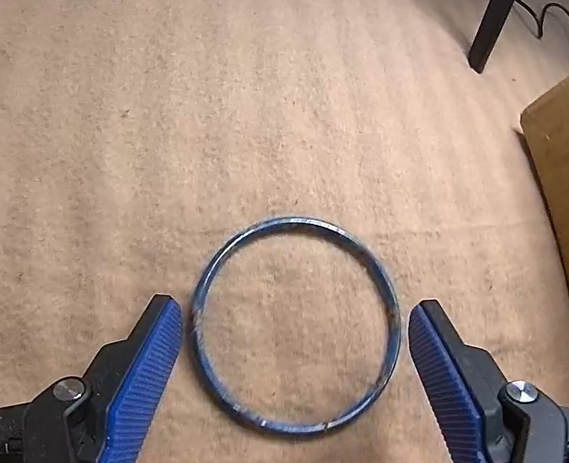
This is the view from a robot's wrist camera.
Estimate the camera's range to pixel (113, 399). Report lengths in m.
0.076 m
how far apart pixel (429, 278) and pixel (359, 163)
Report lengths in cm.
5.2 cm
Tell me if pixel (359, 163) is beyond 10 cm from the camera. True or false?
true
